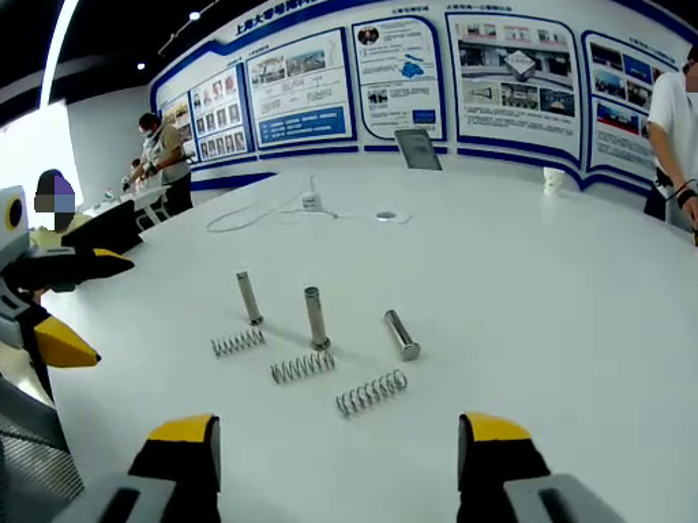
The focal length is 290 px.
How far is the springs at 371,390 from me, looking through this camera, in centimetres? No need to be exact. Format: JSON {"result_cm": 20}
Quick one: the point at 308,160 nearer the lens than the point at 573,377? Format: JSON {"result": false}
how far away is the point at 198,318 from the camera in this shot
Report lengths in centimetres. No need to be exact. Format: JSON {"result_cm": 30}
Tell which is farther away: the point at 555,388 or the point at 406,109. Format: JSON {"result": "point at 406,109"}
